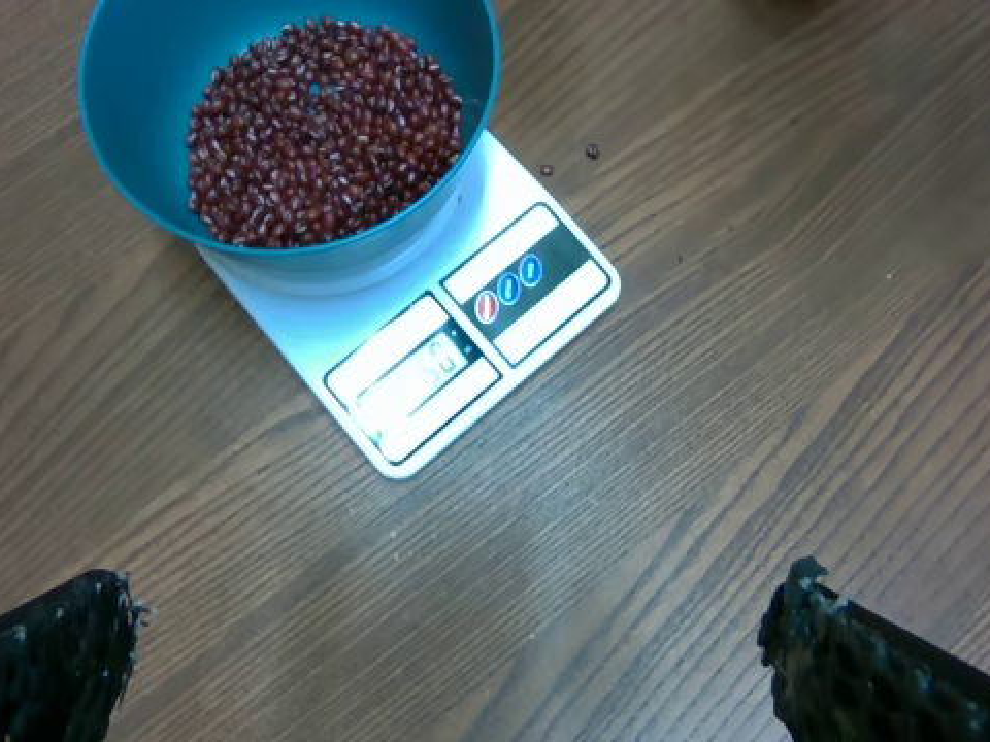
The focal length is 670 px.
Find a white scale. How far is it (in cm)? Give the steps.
Position in the image: (417, 332)
Edge pixels: (295, 370), (531, 176)
Apparent size = sqrt((531 - 295)**2 + (370 - 176)**2) = 306 px
Actual size ~ 15.3 cm
Depth = focal length * actual size / apparent size = 670 * 15.3 / 306 = 33.5 cm
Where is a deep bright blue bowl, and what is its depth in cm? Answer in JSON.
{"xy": [159, 42], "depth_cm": 29.9}
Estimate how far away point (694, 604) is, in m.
0.315
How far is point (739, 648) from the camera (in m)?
0.311
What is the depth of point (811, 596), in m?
0.088
